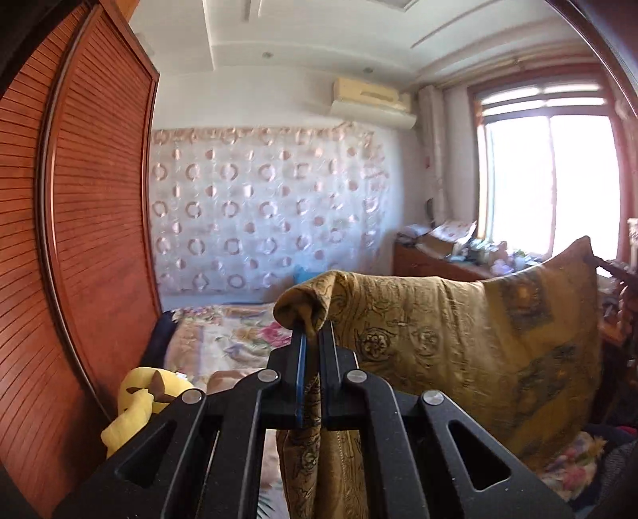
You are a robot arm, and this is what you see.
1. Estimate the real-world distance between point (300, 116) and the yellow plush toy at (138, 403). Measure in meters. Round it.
2.2
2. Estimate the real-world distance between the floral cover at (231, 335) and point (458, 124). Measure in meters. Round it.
2.5
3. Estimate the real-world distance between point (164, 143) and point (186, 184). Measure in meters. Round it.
0.4
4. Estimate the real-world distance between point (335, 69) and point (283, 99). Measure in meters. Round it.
0.6
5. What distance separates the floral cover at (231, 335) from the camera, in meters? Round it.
1.1
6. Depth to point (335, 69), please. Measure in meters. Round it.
1.8
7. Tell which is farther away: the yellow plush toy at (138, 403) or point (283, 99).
point (283, 99)
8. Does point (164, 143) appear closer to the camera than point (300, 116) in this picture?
yes
